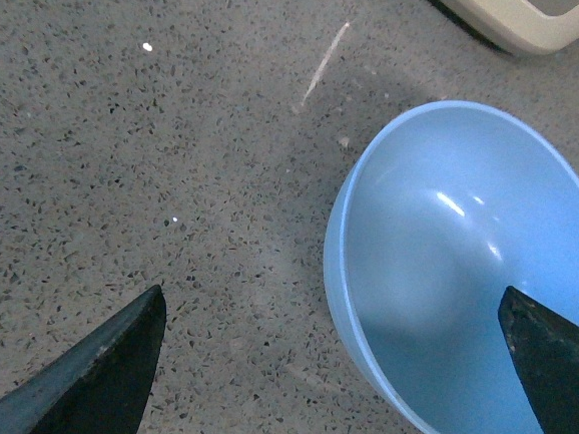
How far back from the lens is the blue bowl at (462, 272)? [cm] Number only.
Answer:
21.2
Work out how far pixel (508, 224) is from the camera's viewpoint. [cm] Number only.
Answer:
20.3
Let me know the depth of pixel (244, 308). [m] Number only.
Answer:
0.170
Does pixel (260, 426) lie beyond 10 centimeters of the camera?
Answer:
yep
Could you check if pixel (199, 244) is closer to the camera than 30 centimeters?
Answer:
yep
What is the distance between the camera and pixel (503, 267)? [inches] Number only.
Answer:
8.1
